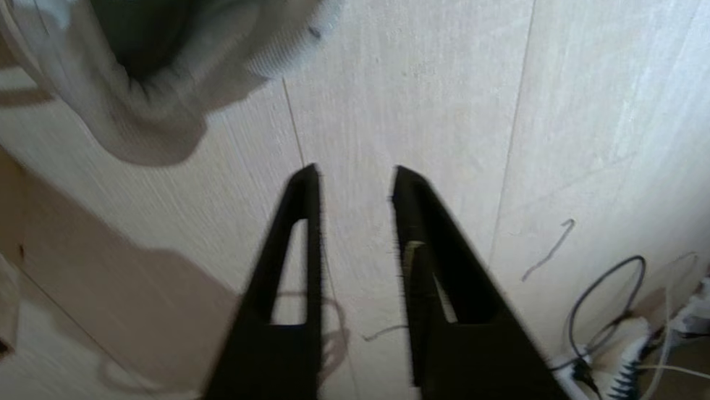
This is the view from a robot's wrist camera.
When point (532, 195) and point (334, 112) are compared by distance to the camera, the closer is point (334, 112).
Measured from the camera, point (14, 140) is 23.9 cm away.
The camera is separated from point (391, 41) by 31.4 cm.
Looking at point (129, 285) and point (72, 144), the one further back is point (129, 285).
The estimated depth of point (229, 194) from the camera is 33.3 cm.
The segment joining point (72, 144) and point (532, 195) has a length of 45.8 cm.
